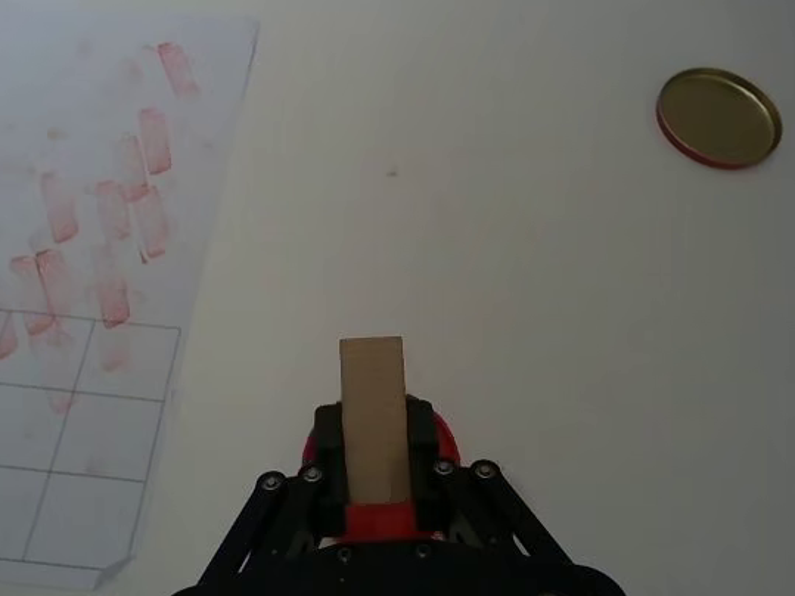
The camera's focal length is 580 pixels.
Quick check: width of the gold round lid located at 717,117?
67 millimetres.
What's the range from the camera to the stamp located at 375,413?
163 millimetres.
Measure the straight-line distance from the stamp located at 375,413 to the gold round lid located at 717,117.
275 millimetres.
